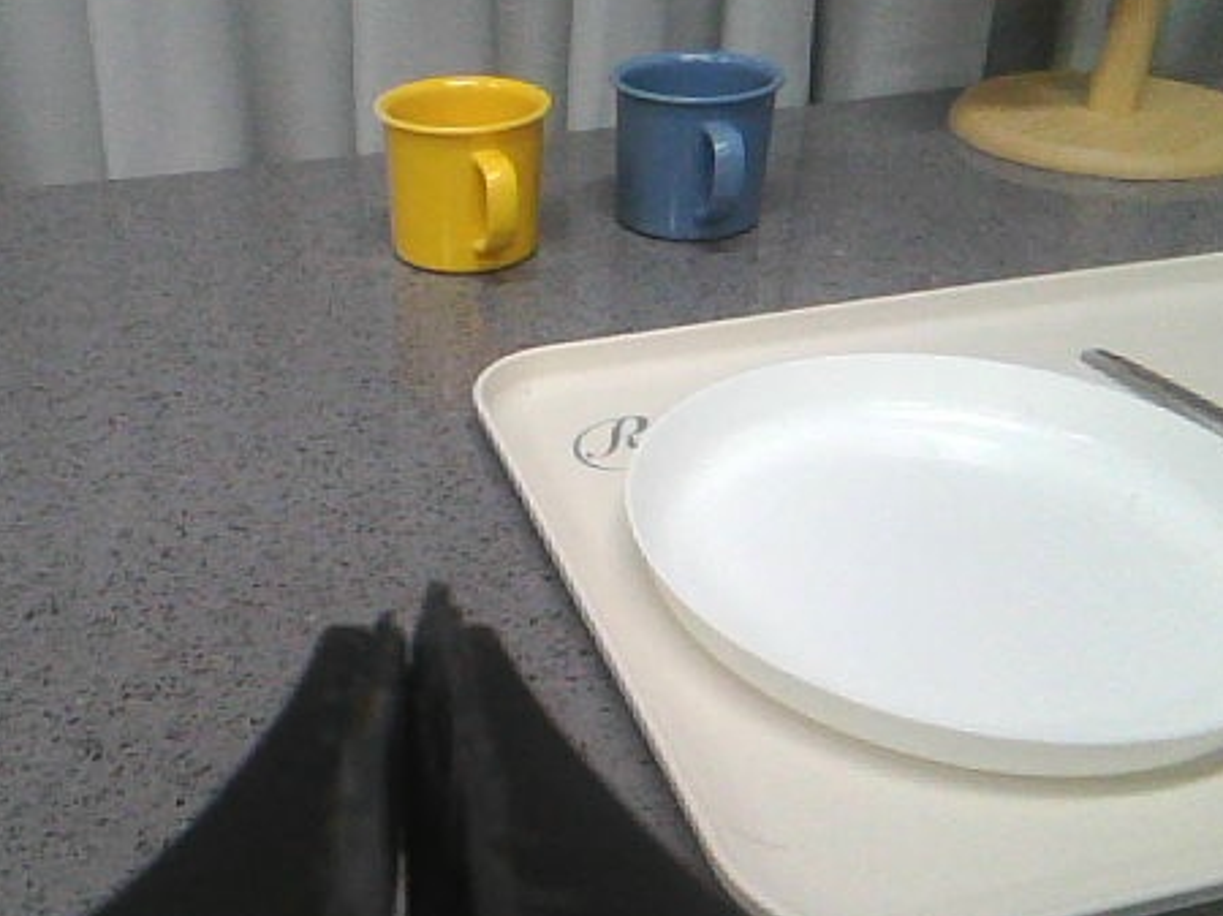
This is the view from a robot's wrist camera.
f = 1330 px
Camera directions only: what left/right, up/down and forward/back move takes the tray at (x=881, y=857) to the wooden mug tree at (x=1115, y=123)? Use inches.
right: 10.3 inches, up: 9.8 inches and forward: 15.8 inches

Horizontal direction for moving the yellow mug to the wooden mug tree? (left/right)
right

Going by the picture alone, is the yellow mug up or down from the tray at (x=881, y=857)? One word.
up

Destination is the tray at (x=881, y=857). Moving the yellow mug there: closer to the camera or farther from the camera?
closer

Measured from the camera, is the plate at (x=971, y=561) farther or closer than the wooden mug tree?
closer

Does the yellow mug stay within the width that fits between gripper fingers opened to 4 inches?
yes

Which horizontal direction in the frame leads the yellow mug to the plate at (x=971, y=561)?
right

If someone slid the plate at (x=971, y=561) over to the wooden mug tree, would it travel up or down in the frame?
up

